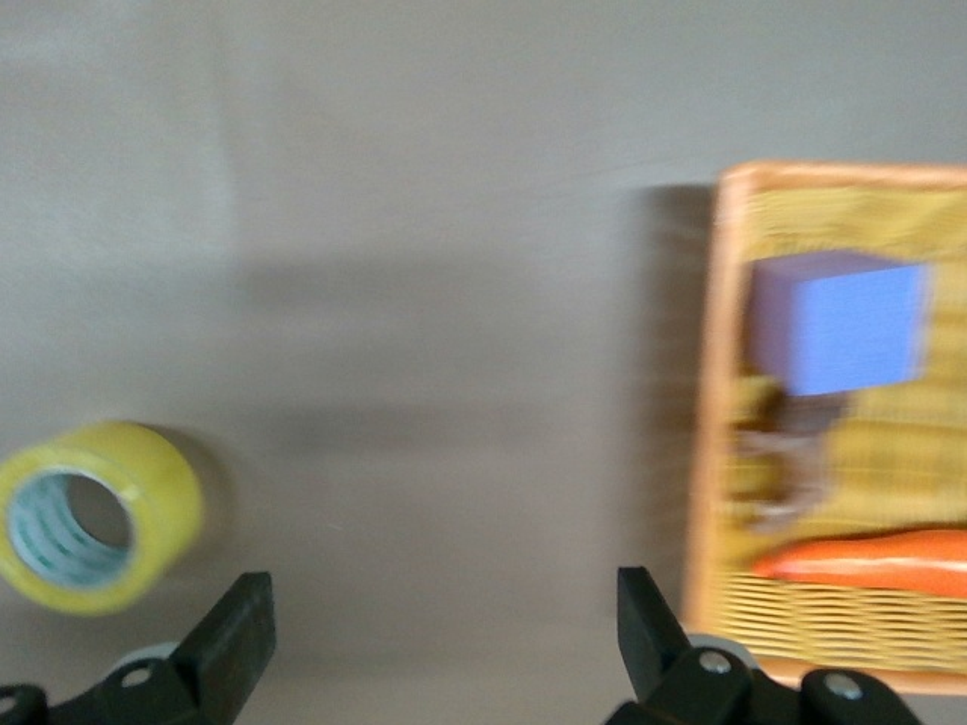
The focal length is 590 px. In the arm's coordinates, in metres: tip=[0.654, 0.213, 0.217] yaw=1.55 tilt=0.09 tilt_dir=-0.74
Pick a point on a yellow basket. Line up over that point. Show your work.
Yellow basket: at (898, 452)
Spot straight below the gripper: (485, 399)
Offset right in the image ≈ 0.260 m
Offset up in the image ≈ -0.036 m
Image right, in the arm's axes = (cos(yaw), sin(yaw)) = (cos(1.55), sin(1.55)) = (0.021, 1.000)
Image up, in the arm's axes = (-sin(yaw), cos(yaw)) = (-1.000, 0.021)
Move = offset right × image right + offset up × image up = 0.260 × (0.021, 1.000) + (-0.036) × (-1.000, 0.021) = (0.041, 0.259) m
New position = tip + move = (0.654, 0.213) + (0.041, 0.259) = (0.695, 0.472) m
Length of the move = √(0.041² + 0.259²) = 0.262 m
Lined up before moving (within 0.02 m)? 0.262 ≥ 0.02, so no
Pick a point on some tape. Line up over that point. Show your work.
Tape: at (58, 565)
Spot straight below the gripper: (485, 399)
Offset right in the image ≈ -0.257 m
Offset up in the image ≈ -0.090 m
Image right, in the arm's axes = (cos(yaw), sin(yaw)) = (cos(1.55), sin(1.55)) = (0.021, 1.000)
Image up, in the arm's axes = (-sin(yaw), cos(yaw)) = (-1.000, 0.021)
Move = offset right × image right + offset up × image up = -0.257 × (0.021, 1.000) + (-0.090) × (-1.000, 0.021) = (0.085, -0.259) m
New position = tip + move = (0.654, 0.213) + (0.085, -0.259) = (0.739, -0.046) m
Length of the move = √(0.085² + (-0.259)²) = 0.273 m
Lined up before moving (within 0.02 m)? 0.273 ≥ 0.02, so no
